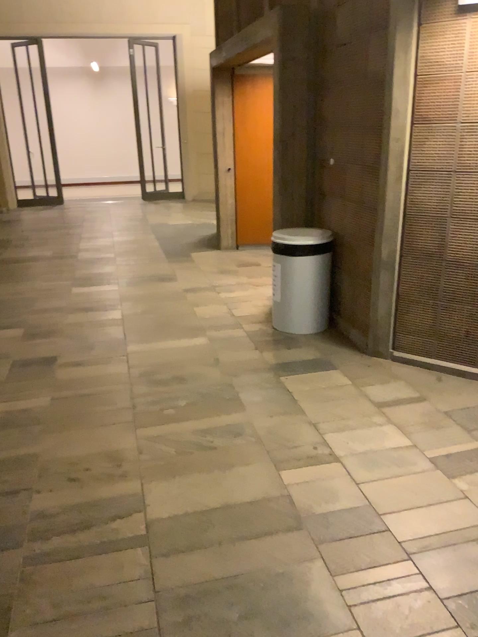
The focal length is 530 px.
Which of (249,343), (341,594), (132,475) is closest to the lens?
(341,594)

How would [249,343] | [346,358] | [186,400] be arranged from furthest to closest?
[249,343], [346,358], [186,400]

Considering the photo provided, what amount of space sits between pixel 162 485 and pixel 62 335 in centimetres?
206

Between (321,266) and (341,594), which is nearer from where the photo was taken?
(341,594)

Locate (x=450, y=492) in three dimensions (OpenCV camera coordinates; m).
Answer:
(0.89, 0.76, 2.23)

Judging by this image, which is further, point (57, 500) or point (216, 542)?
point (57, 500)

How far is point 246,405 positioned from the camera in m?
2.99

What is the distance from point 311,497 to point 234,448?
1.65 feet

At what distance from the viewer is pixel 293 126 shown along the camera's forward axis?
4008 mm

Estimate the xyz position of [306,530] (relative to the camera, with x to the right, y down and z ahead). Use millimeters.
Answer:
(262, 840, 2045)

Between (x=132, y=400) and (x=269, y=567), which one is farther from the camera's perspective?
(x=132, y=400)

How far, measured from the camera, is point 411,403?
2.95 m

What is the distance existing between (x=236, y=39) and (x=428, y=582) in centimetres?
470

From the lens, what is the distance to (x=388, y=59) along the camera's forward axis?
9.91 feet

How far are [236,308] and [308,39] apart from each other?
2.12m

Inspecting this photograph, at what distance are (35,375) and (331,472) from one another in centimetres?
200

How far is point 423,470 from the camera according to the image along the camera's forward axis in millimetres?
2379

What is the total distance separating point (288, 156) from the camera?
13.4ft

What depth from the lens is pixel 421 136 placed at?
300cm

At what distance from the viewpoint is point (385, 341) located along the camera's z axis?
3465 mm

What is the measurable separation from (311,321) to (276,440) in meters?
1.48

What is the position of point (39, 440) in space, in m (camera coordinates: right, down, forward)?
(-0.99, 0.65, 2.67)

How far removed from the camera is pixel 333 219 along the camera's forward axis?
402 cm
